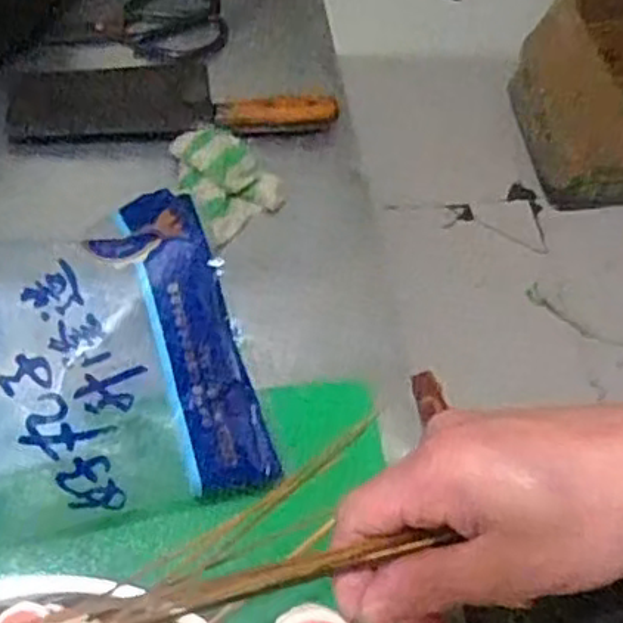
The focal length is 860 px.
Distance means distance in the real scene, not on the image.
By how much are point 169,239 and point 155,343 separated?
2.85 inches

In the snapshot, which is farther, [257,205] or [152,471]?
[257,205]

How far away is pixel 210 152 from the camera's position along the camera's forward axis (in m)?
0.768

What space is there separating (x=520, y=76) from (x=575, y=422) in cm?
156.1

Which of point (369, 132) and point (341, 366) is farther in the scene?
point (369, 132)

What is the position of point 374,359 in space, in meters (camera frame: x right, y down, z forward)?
(0.050, 0.040, 0.732)

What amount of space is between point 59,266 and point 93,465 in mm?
141

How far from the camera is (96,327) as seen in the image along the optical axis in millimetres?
571

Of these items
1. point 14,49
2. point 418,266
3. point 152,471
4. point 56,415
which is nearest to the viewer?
point 56,415

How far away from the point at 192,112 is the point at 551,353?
1.049 m

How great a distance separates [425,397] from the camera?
1629mm

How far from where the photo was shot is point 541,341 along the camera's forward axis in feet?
5.508

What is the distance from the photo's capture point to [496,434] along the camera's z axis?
336mm

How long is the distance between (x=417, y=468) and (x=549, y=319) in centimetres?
142.7

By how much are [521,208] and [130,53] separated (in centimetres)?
117.0

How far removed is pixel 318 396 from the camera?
68.3cm

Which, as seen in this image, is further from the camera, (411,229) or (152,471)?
(411,229)

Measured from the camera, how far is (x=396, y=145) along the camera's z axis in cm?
205.8

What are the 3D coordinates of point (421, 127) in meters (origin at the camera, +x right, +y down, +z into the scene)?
(0.250, -0.431, 2.079)

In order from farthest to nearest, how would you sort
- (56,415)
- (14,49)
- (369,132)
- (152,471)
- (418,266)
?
(369,132) → (418,266) → (14,49) → (152,471) → (56,415)

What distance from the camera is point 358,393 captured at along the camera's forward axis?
69.4 centimetres

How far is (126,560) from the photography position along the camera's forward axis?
24.00 inches

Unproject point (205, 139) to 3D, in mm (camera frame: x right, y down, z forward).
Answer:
(-96, -155, 771)
